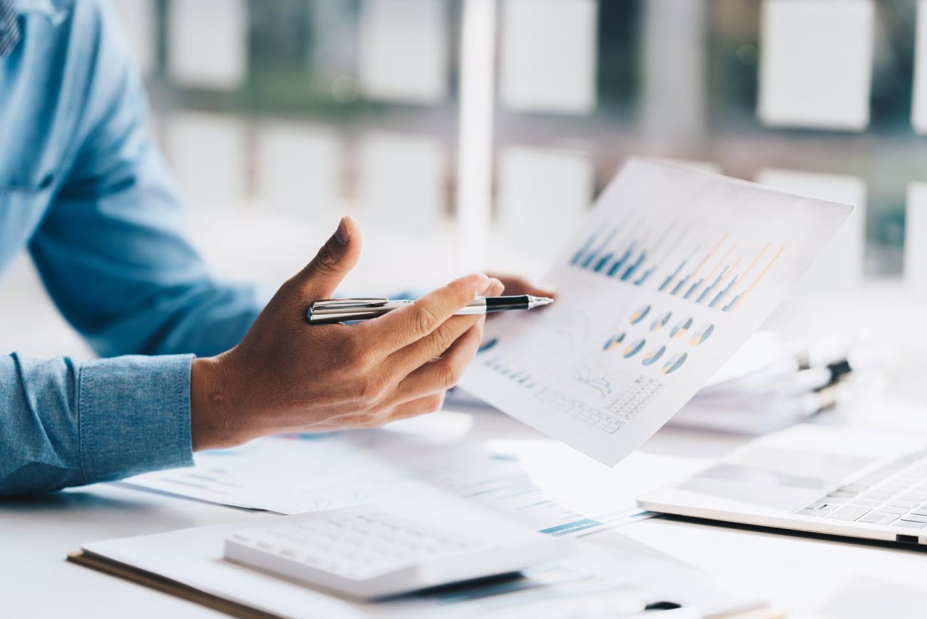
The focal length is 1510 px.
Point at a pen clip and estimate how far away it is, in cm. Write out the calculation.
Pixel: (349, 303)
Opposite edges: (309, 306), (388, 300)
Size in the image = √((388 - 309)² + (306 - 300)²) = 79 px
Actual size ≈ 4.2 cm
Depth = focal length × actual size / size in the image = 1510 × 4.2 / 79 = 80.3 cm
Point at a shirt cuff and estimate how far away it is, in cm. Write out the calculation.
Pixel: (133, 415)
Opposite edges: (93, 482), (167, 355)
Size in the image = √((167 - 93)² + (482 - 355)²) = 147 px
Actual size ≈ 7.9 cm
Depth = focal length × actual size / size in the image = 1510 × 7.9 / 147 = 81.1 cm
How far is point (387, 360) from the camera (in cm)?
80.4
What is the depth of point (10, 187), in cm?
107.4
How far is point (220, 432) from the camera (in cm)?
81.1
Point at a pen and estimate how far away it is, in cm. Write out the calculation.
Pixel: (388, 305)
Opposite edges: (306, 311), (552, 302)
Size in the image = √((552 - 306)² + (311 - 302)²) = 246 px
Actual size ≈ 13.2 cm
Depth = focal length × actual size / size in the image = 1510 × 13.2 / 246 = 81.0 cm
